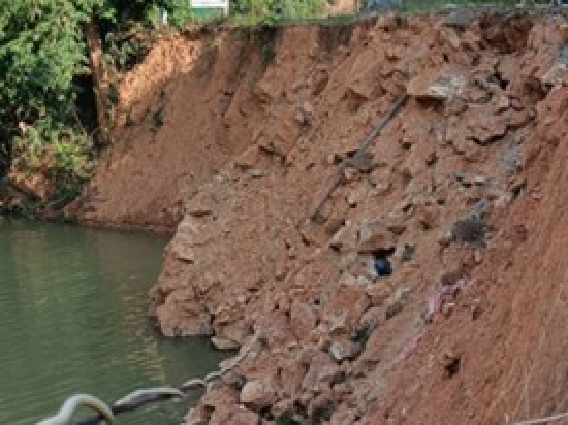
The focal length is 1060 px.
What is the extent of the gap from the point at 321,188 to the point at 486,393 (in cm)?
735

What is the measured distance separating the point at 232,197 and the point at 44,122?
9.84 m

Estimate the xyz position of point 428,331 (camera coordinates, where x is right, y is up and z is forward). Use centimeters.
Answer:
(131, -107, 969)

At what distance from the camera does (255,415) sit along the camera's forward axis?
10.8 metres

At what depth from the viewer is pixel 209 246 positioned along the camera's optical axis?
1543 centimetres

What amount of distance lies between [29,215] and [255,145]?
9.31 m

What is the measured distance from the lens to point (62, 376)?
13.1 metres

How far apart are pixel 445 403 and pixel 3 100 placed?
18259 mm

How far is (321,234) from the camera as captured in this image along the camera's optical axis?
14.5 metres

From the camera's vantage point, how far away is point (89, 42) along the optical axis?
951 inches

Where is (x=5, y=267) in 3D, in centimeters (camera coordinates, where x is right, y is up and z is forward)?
(-512, -99, 1962)

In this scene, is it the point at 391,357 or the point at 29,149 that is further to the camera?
the point at 29,149

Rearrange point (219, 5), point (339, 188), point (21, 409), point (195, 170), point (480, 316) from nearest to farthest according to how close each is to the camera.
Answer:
point (480, 316) < point (21, 409) < point (339, 188) < point (195, 170) < point (219, 5)

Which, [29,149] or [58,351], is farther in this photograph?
[29,149]

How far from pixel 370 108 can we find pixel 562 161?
5.98m

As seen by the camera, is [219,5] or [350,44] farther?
[219,5]

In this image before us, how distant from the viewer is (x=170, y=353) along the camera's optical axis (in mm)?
13954

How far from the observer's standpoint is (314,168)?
15.9m

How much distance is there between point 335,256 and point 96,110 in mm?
13701

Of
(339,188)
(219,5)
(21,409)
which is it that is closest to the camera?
(21,409)

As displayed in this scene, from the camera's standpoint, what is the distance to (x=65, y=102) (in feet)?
80.3

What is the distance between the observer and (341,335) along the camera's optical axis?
11.4m

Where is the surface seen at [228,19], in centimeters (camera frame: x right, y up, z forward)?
(-127, 440, 2393)
